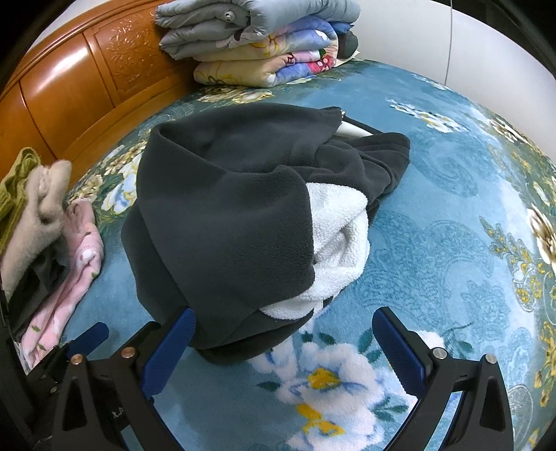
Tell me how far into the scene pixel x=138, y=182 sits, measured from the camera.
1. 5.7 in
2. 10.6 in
1
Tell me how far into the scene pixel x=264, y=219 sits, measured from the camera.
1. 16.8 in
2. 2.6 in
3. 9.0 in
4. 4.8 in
4
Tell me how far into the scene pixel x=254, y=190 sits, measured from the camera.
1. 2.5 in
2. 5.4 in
2
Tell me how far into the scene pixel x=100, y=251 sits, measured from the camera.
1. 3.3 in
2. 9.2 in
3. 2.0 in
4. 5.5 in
2
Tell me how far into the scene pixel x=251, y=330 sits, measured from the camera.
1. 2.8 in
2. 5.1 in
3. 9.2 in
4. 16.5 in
2
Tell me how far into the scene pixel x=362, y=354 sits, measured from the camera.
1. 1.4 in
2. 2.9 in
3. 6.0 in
3
